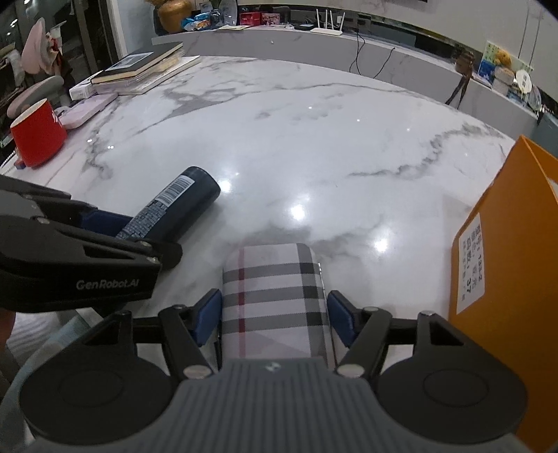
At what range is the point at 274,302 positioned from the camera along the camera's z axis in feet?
0.415

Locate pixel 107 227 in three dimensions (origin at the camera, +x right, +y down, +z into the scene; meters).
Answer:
(-0.120, -0.006, 0.160)

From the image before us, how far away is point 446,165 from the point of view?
0.839ft

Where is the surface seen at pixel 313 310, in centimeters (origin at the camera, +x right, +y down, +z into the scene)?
(1.9, 3.7, 12.4)

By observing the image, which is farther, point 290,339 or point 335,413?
point 290,339

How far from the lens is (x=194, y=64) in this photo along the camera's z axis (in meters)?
0.495

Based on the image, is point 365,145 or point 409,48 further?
point 409,48

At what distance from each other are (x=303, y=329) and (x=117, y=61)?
0.674 meters

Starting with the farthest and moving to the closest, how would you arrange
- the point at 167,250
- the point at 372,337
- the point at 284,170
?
the point at 284,170, the point at 167,250, the point at 372,337

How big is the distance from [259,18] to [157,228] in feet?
6.894

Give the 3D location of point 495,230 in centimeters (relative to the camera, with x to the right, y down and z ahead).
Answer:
(13.5, -0.3, 11.8)

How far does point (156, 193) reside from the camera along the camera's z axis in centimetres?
22.7

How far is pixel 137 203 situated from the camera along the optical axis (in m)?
0.220

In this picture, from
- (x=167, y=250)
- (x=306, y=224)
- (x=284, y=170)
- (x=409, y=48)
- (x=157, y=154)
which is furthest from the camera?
(x=409, y=48)

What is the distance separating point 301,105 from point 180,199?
23.8 centimetres

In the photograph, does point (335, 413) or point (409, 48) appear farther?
point (409, 48)

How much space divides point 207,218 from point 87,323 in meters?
0.132

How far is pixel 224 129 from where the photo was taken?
0.956 feet

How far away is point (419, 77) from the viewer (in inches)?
45.39

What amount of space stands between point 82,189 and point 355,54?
160.7 centimetres

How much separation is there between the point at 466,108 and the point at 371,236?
1606 millimetres

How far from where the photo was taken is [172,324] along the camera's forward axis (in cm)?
7.9

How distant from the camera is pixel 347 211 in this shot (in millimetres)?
210
